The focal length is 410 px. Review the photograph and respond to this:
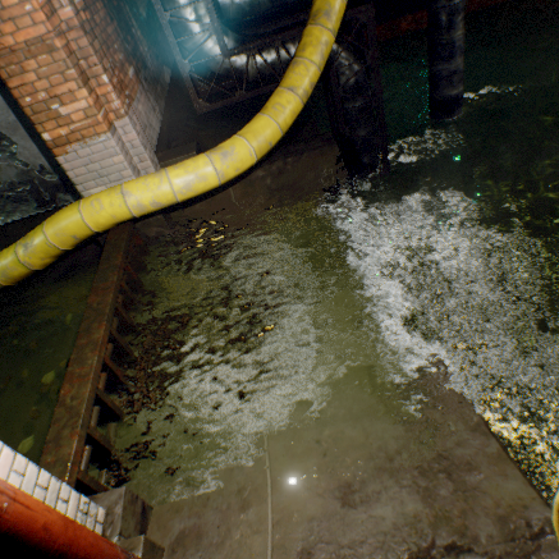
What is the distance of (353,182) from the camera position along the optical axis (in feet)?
22.9

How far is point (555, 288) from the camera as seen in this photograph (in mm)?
9225

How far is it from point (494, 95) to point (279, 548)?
14.9 metres

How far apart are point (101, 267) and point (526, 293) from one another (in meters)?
4.61

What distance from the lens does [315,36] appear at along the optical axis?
477 centimetres

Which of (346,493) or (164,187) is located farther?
(164,187)

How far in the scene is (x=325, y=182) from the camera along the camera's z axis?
5.00m

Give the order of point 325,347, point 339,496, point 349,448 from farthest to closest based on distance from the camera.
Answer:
point 325,347
point 349,448
point 339,496

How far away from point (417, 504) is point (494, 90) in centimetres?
1442

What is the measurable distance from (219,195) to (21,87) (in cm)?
238

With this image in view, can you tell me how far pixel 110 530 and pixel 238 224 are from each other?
328 centimetres

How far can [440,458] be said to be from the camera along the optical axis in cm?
264

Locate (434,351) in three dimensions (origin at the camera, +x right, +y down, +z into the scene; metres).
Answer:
(1.19, 0.53, 3.26)

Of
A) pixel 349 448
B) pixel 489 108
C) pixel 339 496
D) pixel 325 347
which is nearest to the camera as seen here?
pixel 339 496

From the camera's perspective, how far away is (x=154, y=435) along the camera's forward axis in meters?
3.38

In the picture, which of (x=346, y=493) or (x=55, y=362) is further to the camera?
(x=55, y=362)

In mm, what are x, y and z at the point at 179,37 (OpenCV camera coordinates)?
(-1365, -3315, 5244)

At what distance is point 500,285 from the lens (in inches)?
385

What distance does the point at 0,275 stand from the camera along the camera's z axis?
15.5 feet

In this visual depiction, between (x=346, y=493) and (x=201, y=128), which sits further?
(x=201, y=128)

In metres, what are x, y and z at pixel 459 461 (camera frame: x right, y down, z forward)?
(1.07, 1.06, 2.59)

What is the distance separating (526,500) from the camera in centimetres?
225

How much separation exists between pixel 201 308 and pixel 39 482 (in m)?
2.41
